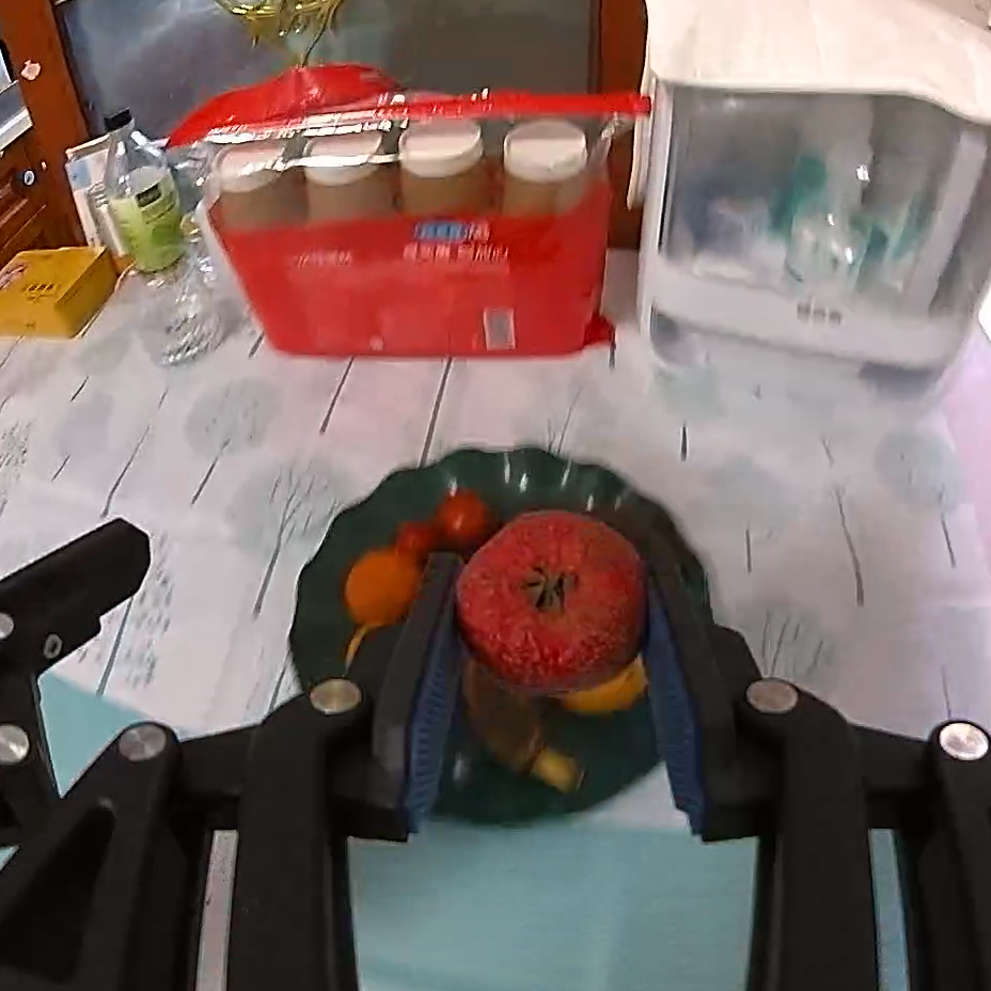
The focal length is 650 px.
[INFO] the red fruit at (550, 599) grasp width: 0.03 meters
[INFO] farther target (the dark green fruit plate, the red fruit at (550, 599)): The dark green fruit plate
